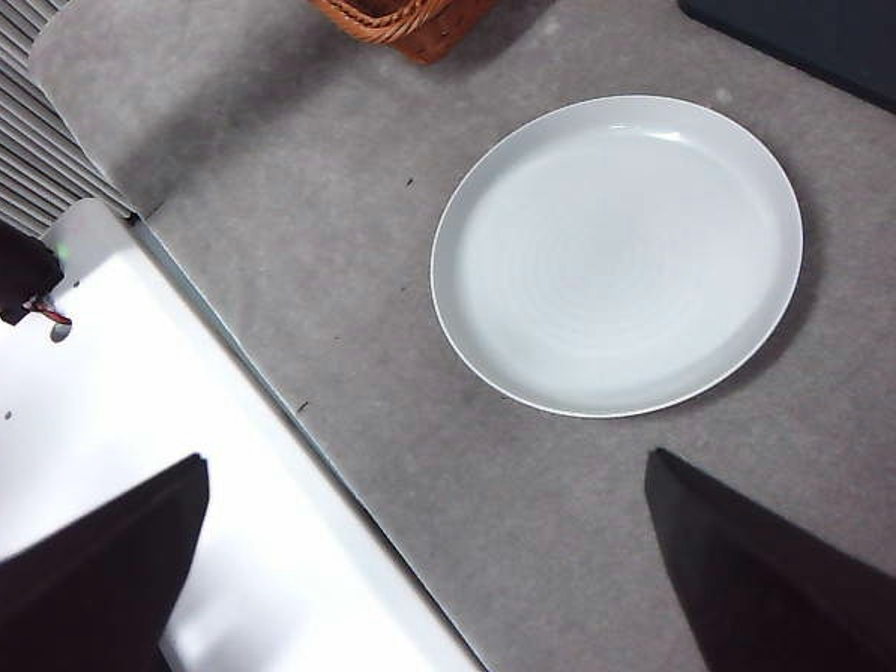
the tray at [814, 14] gripper-relative location (millimeters) = right by 211; up by 89; forward by 300
the basket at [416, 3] sideways distance from gripper (millimeters) = left by 7
lateral correction for the plate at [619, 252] = right
